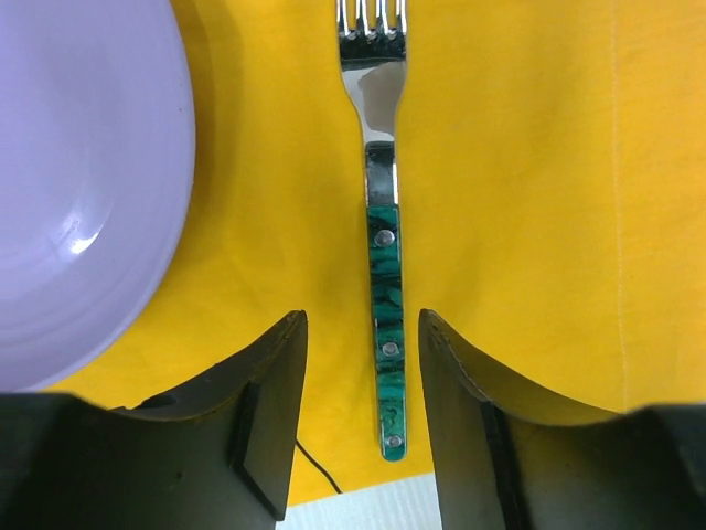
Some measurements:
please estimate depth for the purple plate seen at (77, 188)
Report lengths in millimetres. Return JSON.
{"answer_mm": 149}

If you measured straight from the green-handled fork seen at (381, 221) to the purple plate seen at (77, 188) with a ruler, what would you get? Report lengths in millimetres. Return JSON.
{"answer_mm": 107}

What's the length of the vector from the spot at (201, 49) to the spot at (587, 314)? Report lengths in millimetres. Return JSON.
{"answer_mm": 178}

